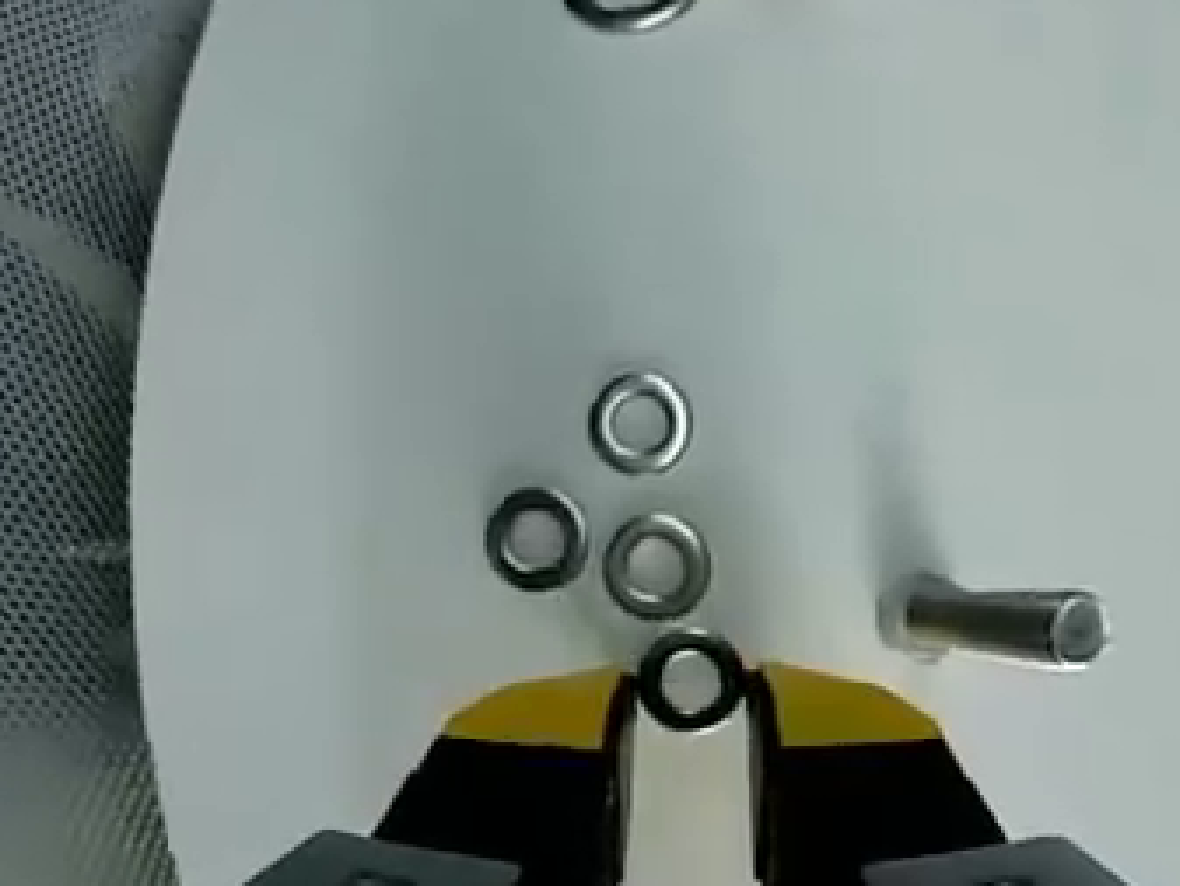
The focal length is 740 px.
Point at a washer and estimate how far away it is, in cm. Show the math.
Position in the image: (635, 460)
Endpoints: (640, 372), (640, 474)
Span in the image = 474 - 372 = 102 px
Actual span: about 1.9 cm
Depth = focal length * actual span / span in the image = 740 * 1.9 / 102 = 13.8 cm
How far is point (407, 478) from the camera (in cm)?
13.8
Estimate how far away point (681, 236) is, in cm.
15.3
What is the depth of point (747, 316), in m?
0.15
